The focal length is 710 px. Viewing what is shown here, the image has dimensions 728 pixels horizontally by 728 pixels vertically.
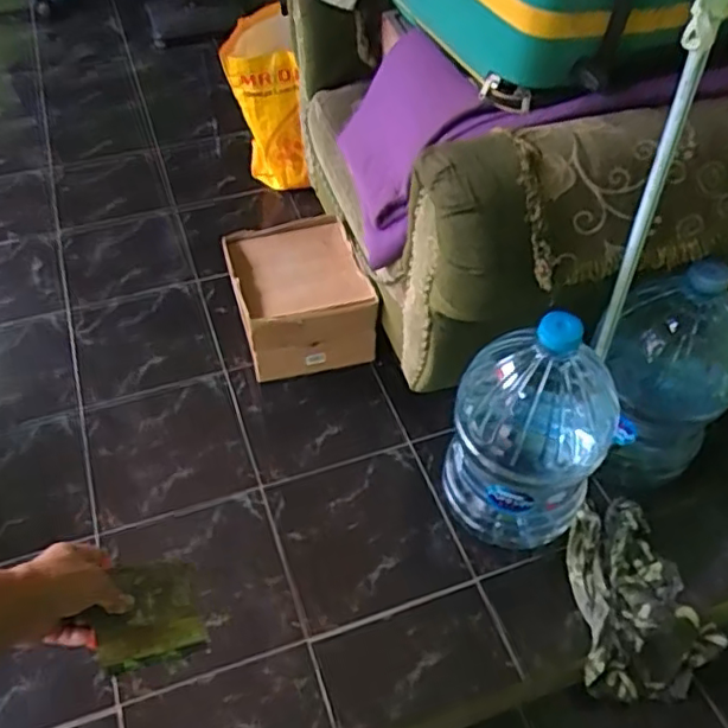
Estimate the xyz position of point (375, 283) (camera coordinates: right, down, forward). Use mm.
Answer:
(21, -153, 1346)

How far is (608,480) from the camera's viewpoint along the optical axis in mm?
1347

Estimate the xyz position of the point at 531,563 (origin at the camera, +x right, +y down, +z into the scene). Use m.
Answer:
(0.302, 0.359, 1.269)

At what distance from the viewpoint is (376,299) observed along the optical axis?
1416 millimetres

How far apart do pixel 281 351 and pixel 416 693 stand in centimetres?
71.4

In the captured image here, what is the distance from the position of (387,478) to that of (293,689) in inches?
16.74

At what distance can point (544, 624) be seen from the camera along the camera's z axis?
1.185 m

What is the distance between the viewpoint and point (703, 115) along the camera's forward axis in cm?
109.3

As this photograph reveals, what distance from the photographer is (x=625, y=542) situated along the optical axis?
1269mm

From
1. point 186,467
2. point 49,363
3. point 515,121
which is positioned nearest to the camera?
point 515,121

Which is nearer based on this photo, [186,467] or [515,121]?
[515,121]

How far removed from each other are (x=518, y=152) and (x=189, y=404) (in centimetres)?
87.7

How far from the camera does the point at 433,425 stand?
4.766 feet

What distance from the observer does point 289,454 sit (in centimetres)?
141.0

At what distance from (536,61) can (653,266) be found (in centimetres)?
37.4

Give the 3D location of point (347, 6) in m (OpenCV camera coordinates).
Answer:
(-0.036, -0.793, 1.565)

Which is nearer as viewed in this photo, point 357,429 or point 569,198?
point 569,198

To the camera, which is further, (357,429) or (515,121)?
(357,429)

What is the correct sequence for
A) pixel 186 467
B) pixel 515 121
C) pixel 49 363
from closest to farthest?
pixel 515 121 < pixel 186 467 < pixel 49 363

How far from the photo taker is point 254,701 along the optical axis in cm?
110.2

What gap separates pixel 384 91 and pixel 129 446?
2.897 ft

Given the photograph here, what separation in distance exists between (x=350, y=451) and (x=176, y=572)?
0.755 m

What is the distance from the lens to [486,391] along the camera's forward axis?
3.510ft
